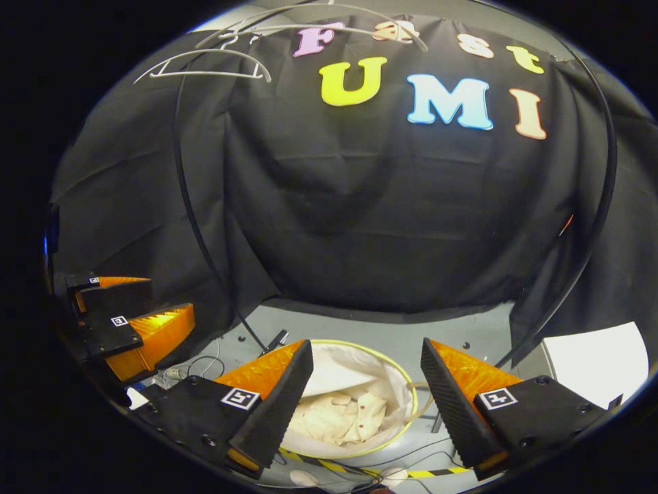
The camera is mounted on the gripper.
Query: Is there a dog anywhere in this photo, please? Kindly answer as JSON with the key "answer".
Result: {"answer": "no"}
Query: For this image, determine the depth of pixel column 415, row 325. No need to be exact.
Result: Approximately 37 inches.
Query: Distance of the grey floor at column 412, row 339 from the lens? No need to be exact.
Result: Approximately 35 inches.
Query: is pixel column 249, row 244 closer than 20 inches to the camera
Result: No.
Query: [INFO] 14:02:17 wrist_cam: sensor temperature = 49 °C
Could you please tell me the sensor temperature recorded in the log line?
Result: It was 49 °C.
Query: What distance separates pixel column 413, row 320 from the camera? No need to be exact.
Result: Approximately 38 inches.
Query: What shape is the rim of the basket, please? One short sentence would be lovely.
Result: The rim of the basket is round.
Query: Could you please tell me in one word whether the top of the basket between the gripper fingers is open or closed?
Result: Open
